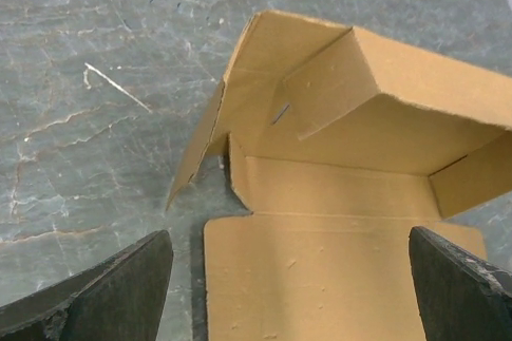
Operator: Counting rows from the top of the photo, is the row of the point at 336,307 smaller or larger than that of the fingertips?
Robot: larger
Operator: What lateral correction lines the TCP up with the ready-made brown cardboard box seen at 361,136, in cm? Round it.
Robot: 7 to the right
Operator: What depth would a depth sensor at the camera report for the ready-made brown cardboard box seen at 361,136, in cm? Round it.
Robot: 40
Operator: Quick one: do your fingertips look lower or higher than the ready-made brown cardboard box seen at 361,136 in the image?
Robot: lower
